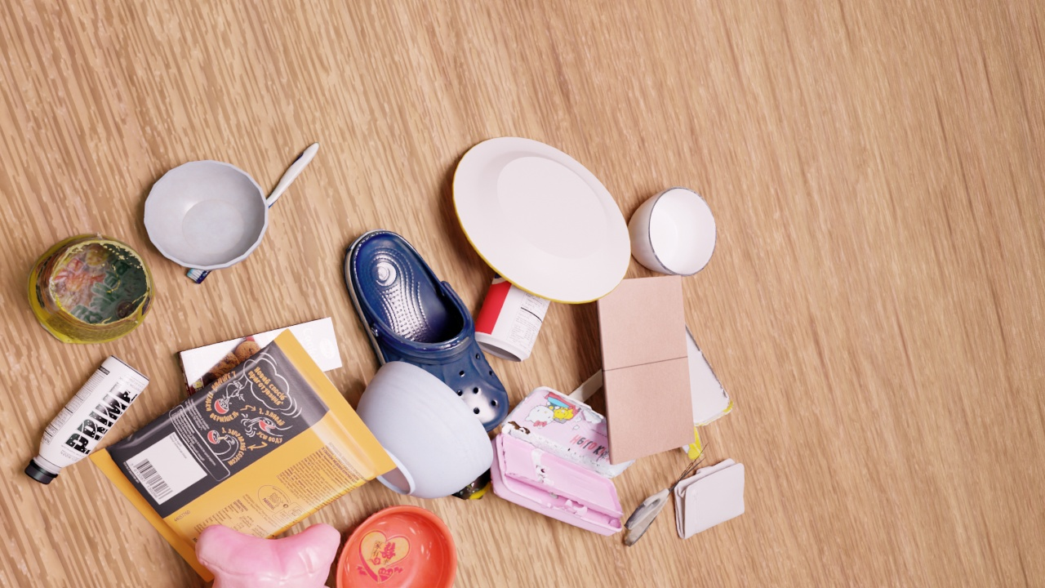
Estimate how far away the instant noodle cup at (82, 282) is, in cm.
62.8
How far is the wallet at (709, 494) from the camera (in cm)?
101.4
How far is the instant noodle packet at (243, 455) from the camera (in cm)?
67.5
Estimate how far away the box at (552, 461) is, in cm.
85.0
